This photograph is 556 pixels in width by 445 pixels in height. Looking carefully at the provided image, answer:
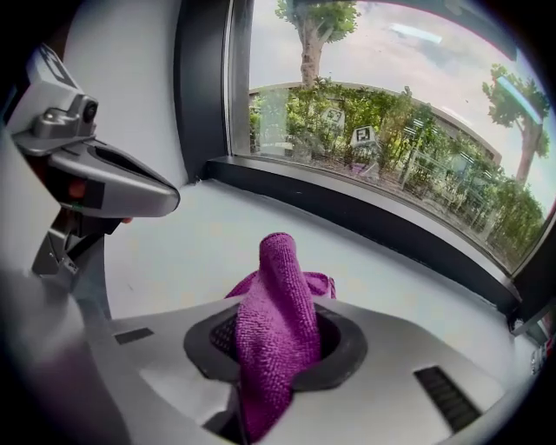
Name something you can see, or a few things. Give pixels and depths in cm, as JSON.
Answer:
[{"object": "purple looped-pile cloth", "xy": [276, 287], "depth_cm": 7.9}]

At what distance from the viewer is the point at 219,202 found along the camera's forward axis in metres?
0.245

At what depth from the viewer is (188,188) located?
299mm

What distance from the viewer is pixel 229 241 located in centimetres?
17.4

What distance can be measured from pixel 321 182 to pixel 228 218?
0.162 m

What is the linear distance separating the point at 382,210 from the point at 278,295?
172 millimetres

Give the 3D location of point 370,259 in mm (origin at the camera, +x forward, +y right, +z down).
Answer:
(152, 124, 44)

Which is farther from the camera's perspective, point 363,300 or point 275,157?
point 275,157

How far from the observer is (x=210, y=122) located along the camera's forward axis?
0.863ft

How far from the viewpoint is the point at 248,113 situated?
300mm

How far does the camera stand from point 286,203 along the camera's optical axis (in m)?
0.239

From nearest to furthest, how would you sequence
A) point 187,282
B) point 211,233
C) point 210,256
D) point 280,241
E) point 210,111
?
point 280,241 < point 187,282 < point 210,256 < point 211,233 < point 210,111

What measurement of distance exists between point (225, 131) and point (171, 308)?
0.410 metres

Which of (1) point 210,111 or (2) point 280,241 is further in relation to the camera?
(1) point 210,111

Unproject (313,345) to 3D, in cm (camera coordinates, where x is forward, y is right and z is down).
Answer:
(5.0, 1.7, 5.8)

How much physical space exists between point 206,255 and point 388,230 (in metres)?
0.252

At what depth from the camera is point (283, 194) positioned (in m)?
0.232

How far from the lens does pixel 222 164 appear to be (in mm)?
285
